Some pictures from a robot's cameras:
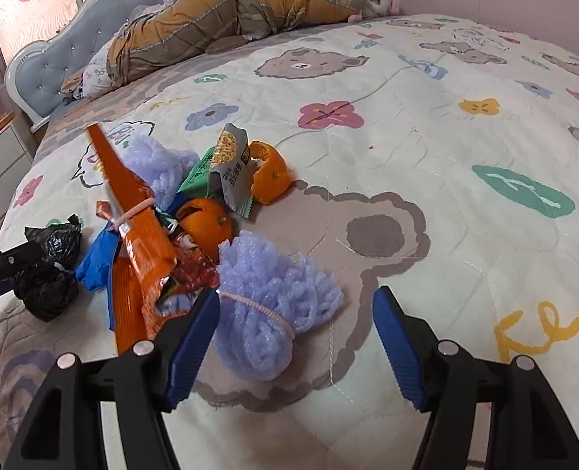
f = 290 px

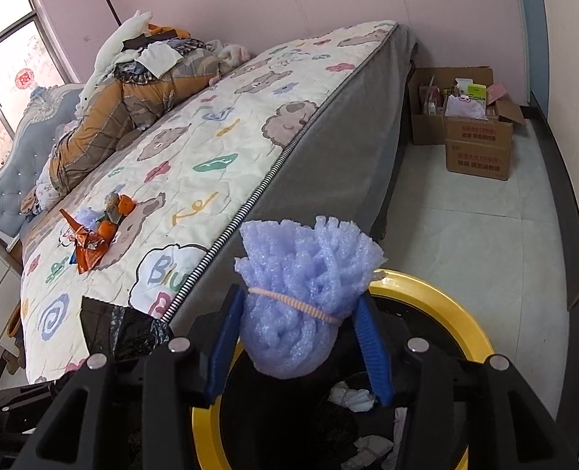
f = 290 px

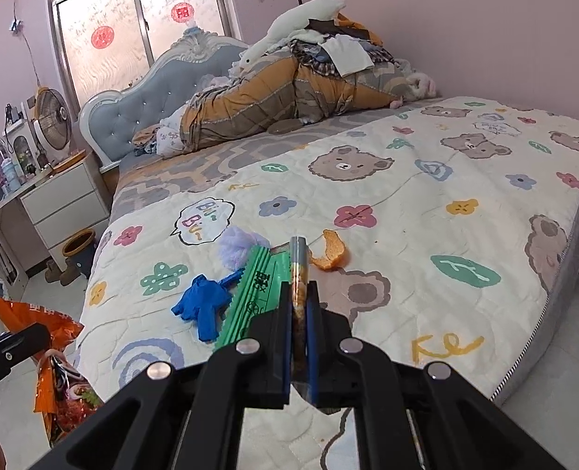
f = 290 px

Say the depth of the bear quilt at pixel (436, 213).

467 millimetres

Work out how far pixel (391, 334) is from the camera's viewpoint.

297 millimetres

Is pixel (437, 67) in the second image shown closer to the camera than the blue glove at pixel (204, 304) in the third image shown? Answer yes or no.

No

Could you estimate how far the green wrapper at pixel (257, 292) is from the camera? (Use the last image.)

123 millimetres

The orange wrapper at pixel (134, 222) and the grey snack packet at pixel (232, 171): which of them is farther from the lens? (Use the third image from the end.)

The grey snack packet

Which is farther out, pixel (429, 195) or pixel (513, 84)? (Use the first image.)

Pixel (513, 84)

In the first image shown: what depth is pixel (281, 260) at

136 millimetres

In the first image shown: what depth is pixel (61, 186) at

336 millimetres

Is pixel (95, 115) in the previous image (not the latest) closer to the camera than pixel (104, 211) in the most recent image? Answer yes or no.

Yes

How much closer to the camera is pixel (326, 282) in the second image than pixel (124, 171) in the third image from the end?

44 millimetres

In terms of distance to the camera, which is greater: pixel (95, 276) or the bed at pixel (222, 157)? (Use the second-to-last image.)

The bed at pixel (222, 157)

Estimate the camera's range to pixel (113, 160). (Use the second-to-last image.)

1179 millimetres

